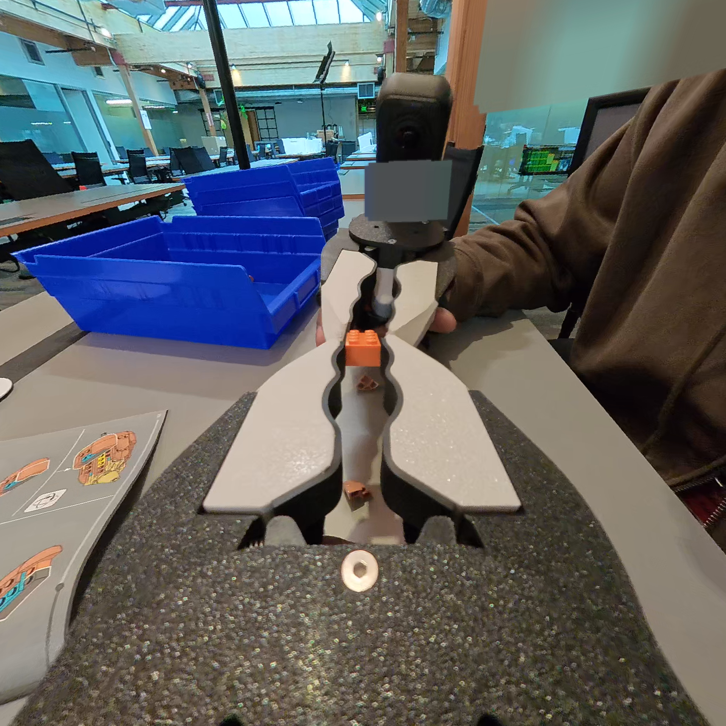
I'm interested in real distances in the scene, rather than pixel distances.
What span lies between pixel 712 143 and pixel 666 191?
0.033 meters

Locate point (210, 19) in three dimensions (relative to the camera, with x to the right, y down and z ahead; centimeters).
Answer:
(-54.7, -123.4, 109.5)

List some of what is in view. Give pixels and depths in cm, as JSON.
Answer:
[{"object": "open instruction booklet", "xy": [59, 491], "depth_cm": 20.1}, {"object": "grey table", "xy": [157, 377], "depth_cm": 31.7}, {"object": "brown sleeve", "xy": [589, 243], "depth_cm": 33.2}]

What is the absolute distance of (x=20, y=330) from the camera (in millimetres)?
405

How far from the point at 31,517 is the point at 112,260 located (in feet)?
0.773

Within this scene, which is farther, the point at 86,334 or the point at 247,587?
the point at 86,334

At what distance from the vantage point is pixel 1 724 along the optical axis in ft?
0.371

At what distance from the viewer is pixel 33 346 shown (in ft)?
1.220

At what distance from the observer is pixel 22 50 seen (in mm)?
4795

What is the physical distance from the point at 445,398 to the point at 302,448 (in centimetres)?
4.4

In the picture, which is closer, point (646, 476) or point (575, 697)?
point (575, 697)

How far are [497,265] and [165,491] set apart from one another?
0.369 m

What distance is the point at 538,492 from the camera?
6.6 cm

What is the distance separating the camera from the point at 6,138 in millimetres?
4640

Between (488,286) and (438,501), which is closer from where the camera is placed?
(438,501)

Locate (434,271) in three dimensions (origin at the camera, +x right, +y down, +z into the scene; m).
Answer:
(0.048, -0.061, 0.203)

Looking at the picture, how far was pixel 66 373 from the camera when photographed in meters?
0.327

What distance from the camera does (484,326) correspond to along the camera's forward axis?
0.379 metres
